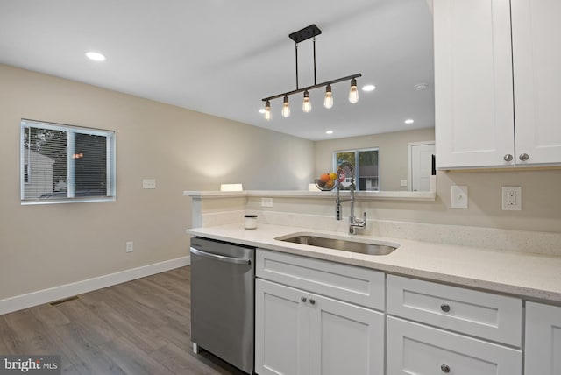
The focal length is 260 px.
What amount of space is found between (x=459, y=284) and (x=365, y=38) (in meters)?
2.12

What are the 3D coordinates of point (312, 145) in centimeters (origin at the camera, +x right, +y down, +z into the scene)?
(92, -122, 762)

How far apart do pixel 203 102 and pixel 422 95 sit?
319 cm

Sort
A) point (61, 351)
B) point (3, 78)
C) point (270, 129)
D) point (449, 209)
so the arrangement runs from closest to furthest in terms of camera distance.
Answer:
point (449, 209), point (61, 351), point (3, 78), point (270, 129)

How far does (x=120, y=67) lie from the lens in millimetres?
2805

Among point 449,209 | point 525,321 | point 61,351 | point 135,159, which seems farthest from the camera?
point 135,159

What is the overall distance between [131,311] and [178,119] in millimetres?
2771

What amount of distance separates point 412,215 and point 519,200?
20.2 inches

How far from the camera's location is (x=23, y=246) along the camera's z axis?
9.08 ft

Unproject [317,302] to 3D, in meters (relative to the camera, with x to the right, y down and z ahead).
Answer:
(0.19, 0.60, 1.37)

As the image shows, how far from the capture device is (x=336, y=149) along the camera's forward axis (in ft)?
23.9

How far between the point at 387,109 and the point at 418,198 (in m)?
3.34

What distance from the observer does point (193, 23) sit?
2078 mm

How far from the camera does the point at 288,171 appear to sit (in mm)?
6684

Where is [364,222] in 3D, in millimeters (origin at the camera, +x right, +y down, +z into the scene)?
(552, 234, 1745)

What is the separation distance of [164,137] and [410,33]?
3373mm

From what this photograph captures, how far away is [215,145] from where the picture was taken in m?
4.73

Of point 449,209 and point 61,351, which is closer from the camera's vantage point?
point 449,209

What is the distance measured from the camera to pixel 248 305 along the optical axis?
165cm

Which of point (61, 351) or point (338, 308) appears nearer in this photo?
point (338, 308)

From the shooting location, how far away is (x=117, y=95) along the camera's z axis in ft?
11.4

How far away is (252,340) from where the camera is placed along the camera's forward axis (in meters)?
1.65

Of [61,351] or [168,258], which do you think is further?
[168,258]
